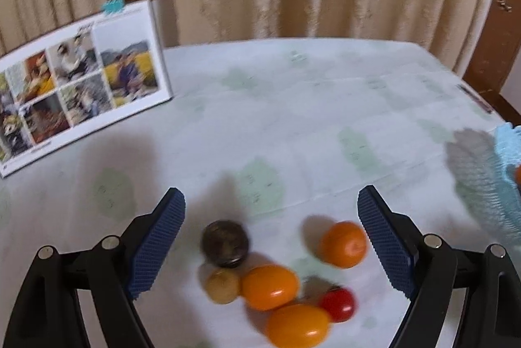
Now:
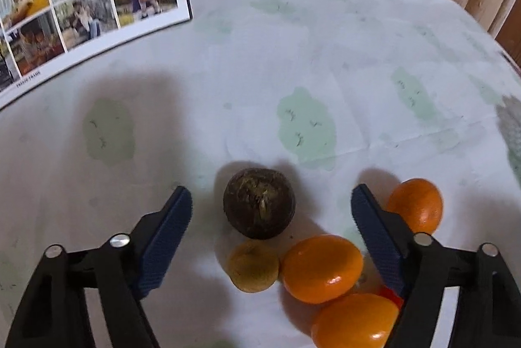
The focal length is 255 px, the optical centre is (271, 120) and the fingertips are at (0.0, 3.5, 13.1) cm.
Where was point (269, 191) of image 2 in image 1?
[231, 234]
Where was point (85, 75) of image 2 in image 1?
[89, 147]
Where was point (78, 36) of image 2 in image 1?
[81, 114]
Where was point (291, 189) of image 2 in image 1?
[248, 234]
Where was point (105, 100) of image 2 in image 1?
[110, 170]
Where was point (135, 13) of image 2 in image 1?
[126, 96]
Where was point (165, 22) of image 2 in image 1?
[151, 103]
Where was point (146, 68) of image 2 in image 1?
[138, 142]
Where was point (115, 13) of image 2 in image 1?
[110, 96]
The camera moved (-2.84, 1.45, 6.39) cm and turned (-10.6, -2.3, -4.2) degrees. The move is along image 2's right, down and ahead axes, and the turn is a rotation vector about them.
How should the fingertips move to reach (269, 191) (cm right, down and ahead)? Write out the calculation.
Same point in image 1: (231, 234)
Lens distortion: too large to triangulate
Depth ≈ 13.1 cm
Right of the camera = (x − centre x) × depth / focal length = (269 − 271) × 13.1 / 255 = -0.1 cm
Down from the camera = (y − centre y) × depth / focal length = (191 − 120) × 13.1 / 255 = 3.6 cm
Offset = (right, down, depth) − fingertips = (-0.1, 3.6, 13.1) − (0.0, 3.5, 13.1) = (-0.1, 0.1, 0.0) cm
Would the fingertips close on that exact spot? yes
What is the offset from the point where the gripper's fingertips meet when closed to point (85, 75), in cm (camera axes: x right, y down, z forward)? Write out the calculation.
Same point in image 1: (89, 147)
Lens distortion: too large to triangulate
Depth ≈ 20.2 cm
Right of the camera ≈ -18.6 cm
Down from the camera ≈ -4.5 cm
Offset = (right, down, depth) − fingertips = (-18.6, -4.5, 20.2) − (0.0, 3.5, 13.1) = (-18.6, -8.0, 7.1) cm
Would the fingertips close on that exact spot? no
